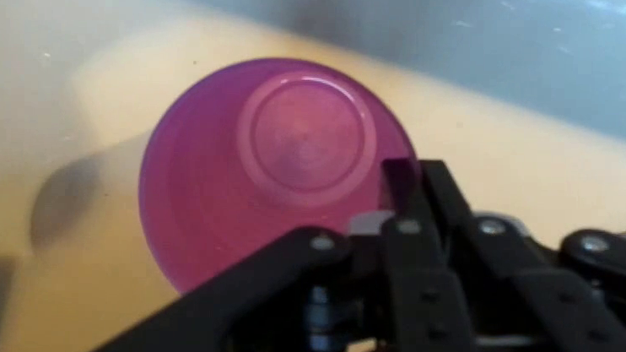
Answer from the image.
how far past pixel (423, 294) is pixel (563, 92), depth-wise
A rough figure will do.

0.18 meters

How far is pixel (423, 294) located from pixel (558, 171)? A rough figure will do.

0.21 meters

What's the distance to pixel (95, 154) from the camera position? A rough figure will do.

0.28 meters

Which object lies further away from the lens, pixel (497, 350) or pixel (558, 171)?

pixel (558, 171)

Depth estimate for pixel (188, 58), please. A rough figure will do.

0.28 meters

Can you tell how far pixel (549, 143) is from the camera? A rough figure will do.

0.29 meters

Estimate the true distance between pixel (188, 58) and pixel (497, 350). A rough figure will do.

0.21 meters

